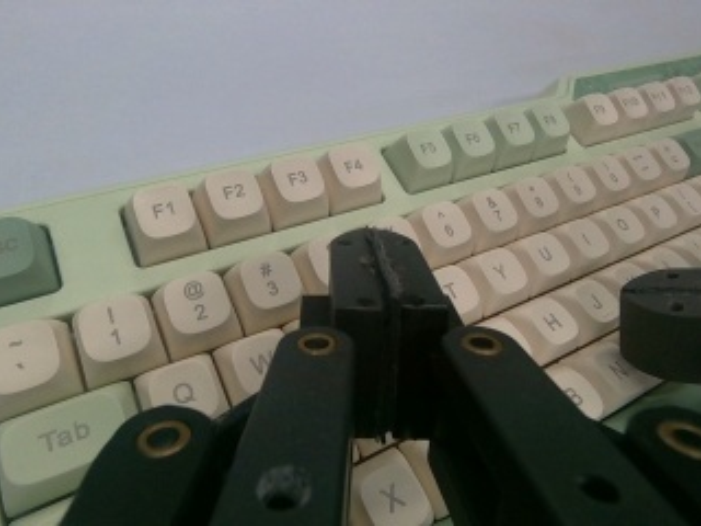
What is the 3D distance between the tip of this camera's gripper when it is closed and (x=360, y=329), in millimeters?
36

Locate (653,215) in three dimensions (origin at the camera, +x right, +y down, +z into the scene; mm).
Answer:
(106, -17, 173)

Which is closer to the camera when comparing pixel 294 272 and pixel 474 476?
pixel 474 476

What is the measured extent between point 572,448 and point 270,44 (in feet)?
0.757

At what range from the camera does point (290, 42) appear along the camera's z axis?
0.238 metres

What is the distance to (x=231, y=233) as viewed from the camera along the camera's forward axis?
0.127m

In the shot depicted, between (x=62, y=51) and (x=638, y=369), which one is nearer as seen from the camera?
(x=638, y=369)

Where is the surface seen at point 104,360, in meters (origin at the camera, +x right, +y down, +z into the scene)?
(-0.053, 0.021, 0.098)

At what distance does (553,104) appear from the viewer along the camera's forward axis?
18.5 cm

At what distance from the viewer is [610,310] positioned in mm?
145

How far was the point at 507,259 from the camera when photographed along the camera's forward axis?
0.145 meters

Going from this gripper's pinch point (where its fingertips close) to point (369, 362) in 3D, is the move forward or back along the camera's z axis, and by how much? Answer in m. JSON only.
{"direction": "back", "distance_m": 0.034}

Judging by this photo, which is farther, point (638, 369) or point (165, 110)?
point (165, 110)

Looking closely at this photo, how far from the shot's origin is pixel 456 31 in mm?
282

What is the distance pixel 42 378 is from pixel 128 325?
0.063ft

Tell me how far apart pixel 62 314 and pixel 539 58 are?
287mm

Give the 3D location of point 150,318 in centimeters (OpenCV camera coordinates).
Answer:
(-4.6, 1.3, 10.6)

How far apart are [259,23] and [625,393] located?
22.8 centimetres

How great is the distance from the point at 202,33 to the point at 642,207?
0.205 meters

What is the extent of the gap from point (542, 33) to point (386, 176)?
217 millimetres

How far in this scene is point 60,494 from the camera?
0.088 m

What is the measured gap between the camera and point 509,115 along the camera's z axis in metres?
0.173

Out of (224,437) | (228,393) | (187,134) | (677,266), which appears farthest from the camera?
(187,134)

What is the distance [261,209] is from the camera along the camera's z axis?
0.418 ft

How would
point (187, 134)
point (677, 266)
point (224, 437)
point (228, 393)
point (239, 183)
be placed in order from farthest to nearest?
point (187, 134), point (677, 266), point (239, 183), point (228, 393), point (224, 437)

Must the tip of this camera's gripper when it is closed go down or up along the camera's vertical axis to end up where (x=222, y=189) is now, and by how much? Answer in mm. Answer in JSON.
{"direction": "up", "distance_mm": 22}

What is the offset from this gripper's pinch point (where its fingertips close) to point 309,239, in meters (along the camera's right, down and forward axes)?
(-0.014, -0.009, 0.023)
